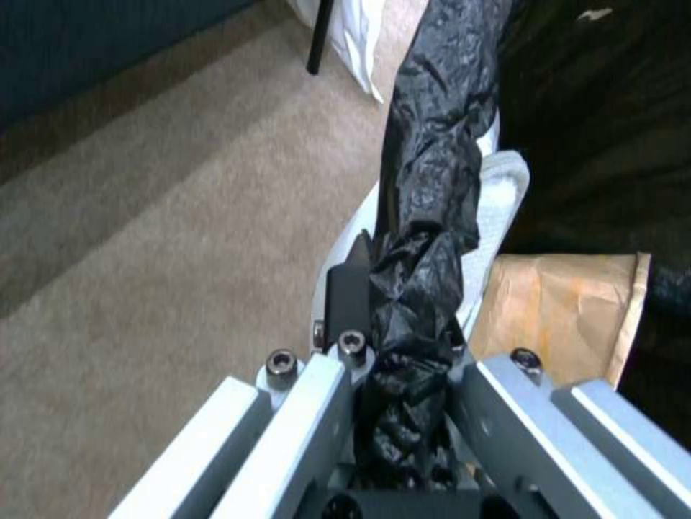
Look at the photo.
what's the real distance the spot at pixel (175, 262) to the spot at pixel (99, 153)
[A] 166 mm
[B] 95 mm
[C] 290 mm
A
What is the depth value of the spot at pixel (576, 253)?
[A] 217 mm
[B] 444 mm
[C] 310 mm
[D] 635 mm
A
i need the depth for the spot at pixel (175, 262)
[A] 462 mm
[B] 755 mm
A
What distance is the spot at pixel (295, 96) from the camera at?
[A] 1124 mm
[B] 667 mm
B
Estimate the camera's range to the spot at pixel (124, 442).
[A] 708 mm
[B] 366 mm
B
